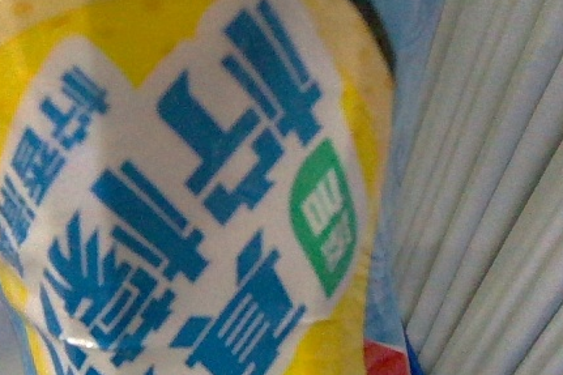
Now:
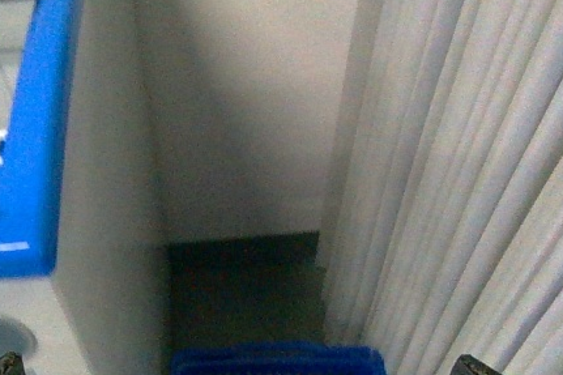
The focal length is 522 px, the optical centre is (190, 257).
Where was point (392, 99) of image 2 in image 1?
hidden
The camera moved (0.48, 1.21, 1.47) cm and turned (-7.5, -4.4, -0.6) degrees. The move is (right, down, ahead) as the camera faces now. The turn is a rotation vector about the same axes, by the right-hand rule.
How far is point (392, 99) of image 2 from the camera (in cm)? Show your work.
Same point in image 1: hidden, so can't triangulate
Depth by eye ≈ 65.5 cm
